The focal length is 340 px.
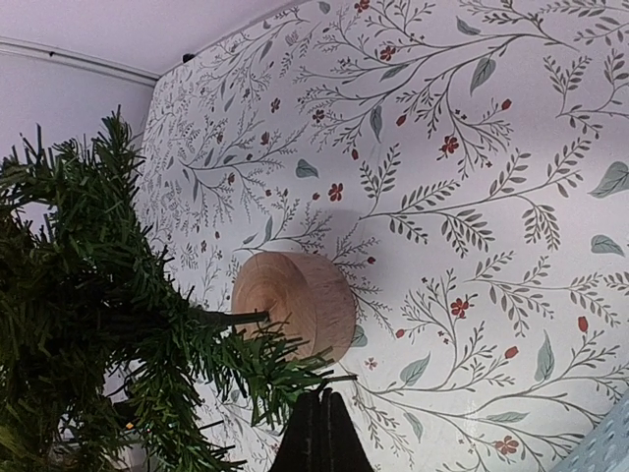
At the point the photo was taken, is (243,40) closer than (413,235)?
No

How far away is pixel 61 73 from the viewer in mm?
562

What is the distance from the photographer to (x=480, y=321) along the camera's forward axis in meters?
0.198

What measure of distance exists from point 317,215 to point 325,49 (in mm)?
174

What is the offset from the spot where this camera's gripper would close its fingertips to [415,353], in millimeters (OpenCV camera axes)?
(71, 35, 135)

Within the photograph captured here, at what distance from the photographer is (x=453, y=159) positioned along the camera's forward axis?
0.718ft

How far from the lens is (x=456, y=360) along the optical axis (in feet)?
0.677

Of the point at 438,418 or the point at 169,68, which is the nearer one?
the point at 438,418

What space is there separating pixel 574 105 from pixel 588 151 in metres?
0.032

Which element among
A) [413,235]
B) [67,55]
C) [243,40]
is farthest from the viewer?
[67,55]

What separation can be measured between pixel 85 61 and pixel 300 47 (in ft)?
1.989

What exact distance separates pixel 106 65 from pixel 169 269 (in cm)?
53.6

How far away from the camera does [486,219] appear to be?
0.660 feet

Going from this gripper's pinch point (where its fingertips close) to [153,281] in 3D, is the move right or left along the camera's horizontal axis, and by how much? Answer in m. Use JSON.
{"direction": "left", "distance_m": 0.098}

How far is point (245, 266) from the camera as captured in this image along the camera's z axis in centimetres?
29.0

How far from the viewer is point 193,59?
21.52 inches

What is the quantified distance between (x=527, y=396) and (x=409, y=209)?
0.157 meters

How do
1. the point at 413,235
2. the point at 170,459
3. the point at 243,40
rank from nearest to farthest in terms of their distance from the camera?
the point at 170,459
the point at 413,235
the point at 243,40

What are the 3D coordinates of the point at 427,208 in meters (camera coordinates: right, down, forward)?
(0.079, -0.018, 0.231)

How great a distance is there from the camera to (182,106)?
546 millimetres

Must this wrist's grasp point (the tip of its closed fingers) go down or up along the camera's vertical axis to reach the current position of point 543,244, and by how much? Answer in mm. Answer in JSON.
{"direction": "up", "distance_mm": 46}

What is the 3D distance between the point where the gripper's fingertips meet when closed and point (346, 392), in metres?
0.195

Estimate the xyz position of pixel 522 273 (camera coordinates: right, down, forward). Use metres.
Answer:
(0.129, 0.025, 0.182)

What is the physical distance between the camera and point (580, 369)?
5.84 inches

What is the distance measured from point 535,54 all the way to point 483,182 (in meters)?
0.102

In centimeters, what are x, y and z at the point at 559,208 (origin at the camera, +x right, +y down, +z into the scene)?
(14.9, -1.5, 16.8)

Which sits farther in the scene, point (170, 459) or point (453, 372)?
point (453, 372)
